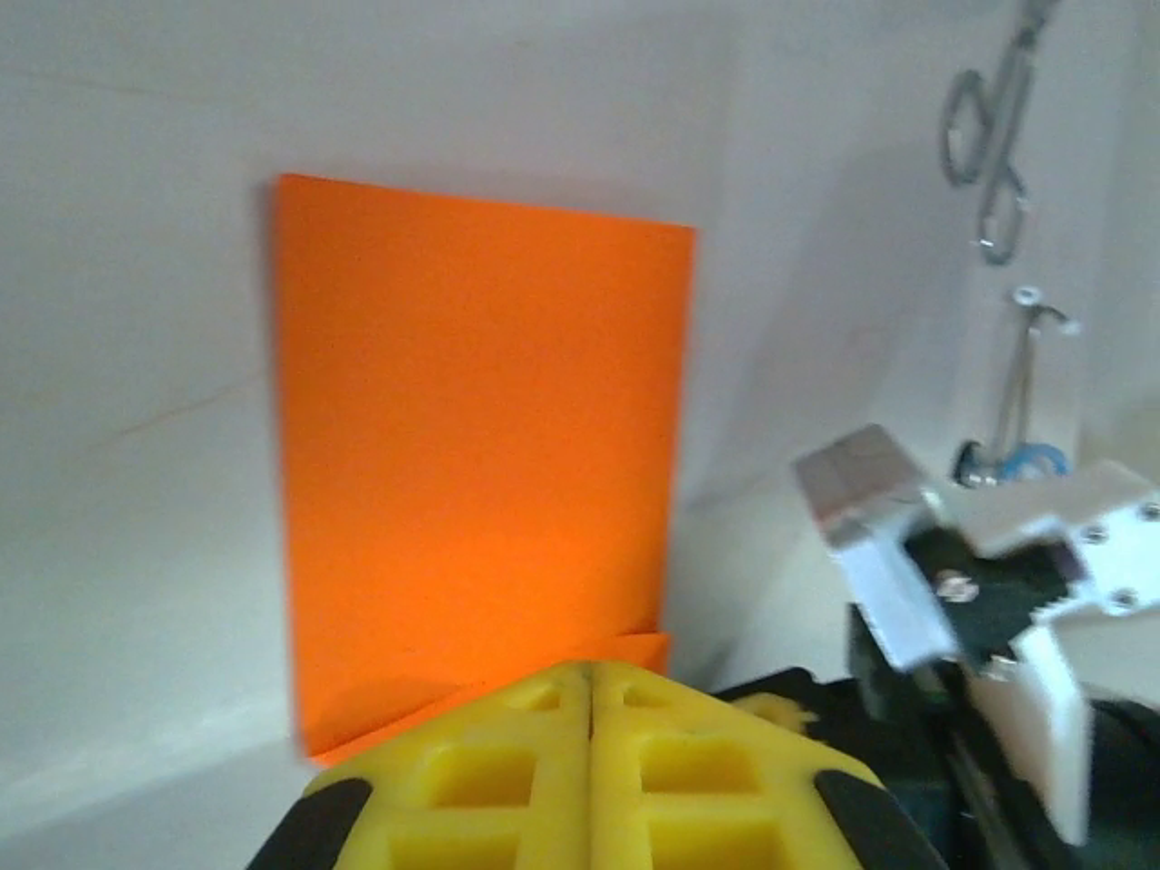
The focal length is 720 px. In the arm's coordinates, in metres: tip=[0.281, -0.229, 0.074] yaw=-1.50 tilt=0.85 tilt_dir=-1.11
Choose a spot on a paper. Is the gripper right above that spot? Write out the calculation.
Paper: pixel (475, 455)
Going straight down, the gripper lands at: (365, 587)
Offset right in the image: about 0.027 m
Offset up in the image: about 0.022 m
Image right, in the arm's axes = (cos(yaw), sin(yaw)) = (cos(-1.50), sin(-1.50)) = (0.071, -0.997)
Image up, in the arm's axes = (-sin(yaw), cos(yaw)) = (0.997, 0.071)
Move = offset right * image right + offset up * image up = 0.027 * (0.071, -0.997) + 0.022 * (0.997, 0.071) = (0.024, -0.025) m
Goal = tip + move = (0.281, -0.229) + (0.024, -0.025) = (0.305, -0.254) m
Length of the move = sqrt(0.024^2 + (-0.025)^2) = 0.035 m
Lined up (within 0.02 m)? 0.035 >= 0.02, so no
